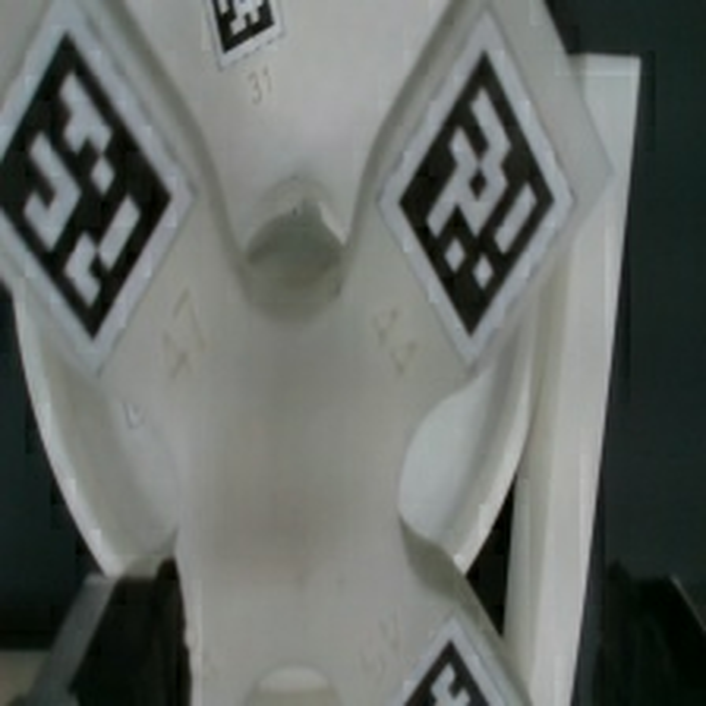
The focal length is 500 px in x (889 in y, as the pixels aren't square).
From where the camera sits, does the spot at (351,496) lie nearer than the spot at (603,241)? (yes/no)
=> Yes
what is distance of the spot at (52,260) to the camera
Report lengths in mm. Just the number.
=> 80
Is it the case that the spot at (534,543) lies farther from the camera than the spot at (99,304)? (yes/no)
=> Yes
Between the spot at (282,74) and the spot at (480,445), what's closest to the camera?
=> spot at (282,74)
